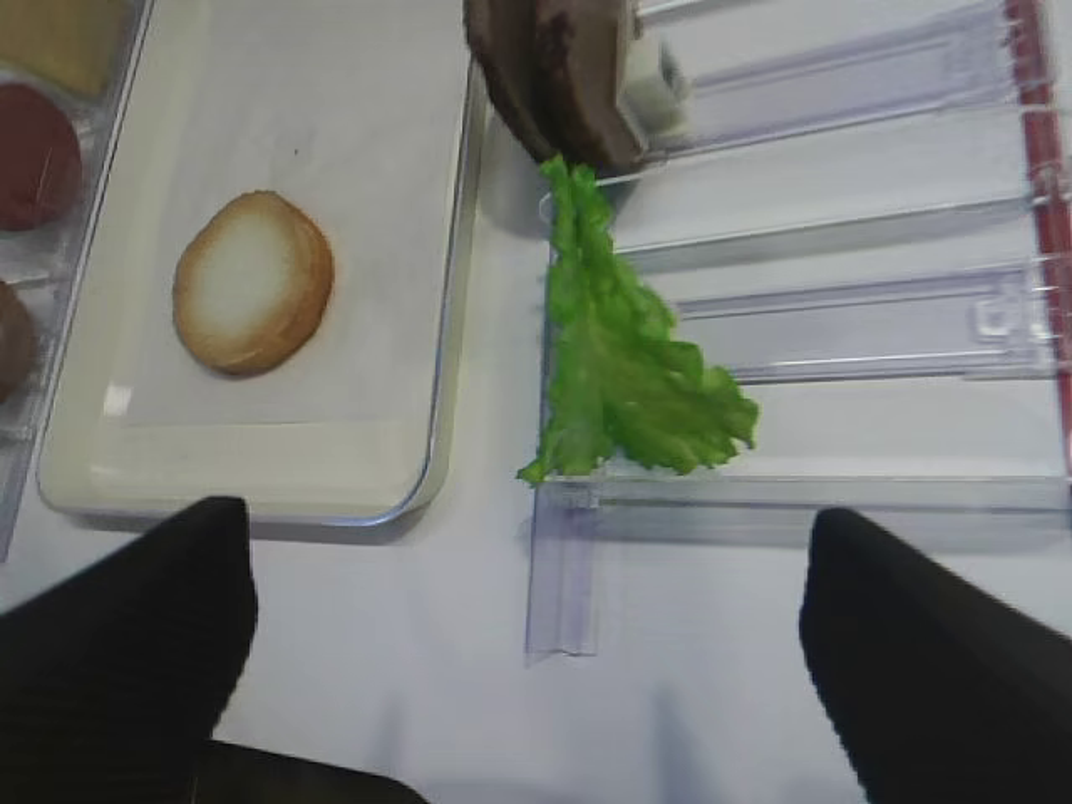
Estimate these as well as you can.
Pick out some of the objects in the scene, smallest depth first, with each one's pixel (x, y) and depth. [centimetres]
- green lettuce leaf: [622, 381]; 26.9 cm
- brown bread slice: [577, 42]; 28.3 cm
- brown bread slice: [499, 34]; 28.7 cm
- round bread bun: [257, 282]; 41.0 cm
- white tray: [364, 113]; 43.5 cm
- white paper sheet: [350, 111]; 44.0 cm
- round bread bun: [17, 327]; 49.6 cm
- red round slice: [41, 170]; 52.9 cm

